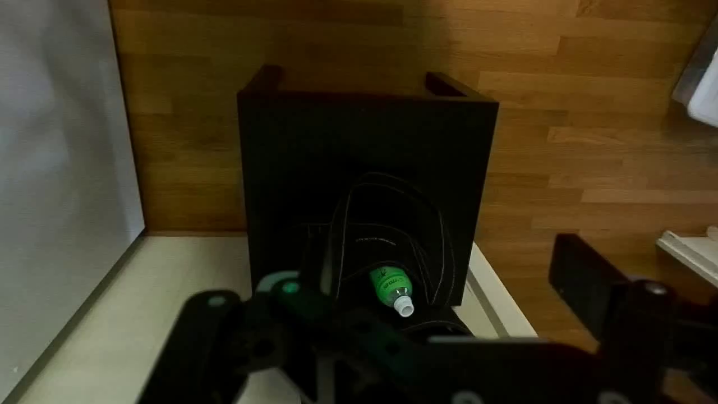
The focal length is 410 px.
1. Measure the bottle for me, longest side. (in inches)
3.9 inches
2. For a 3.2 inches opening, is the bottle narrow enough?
Yes
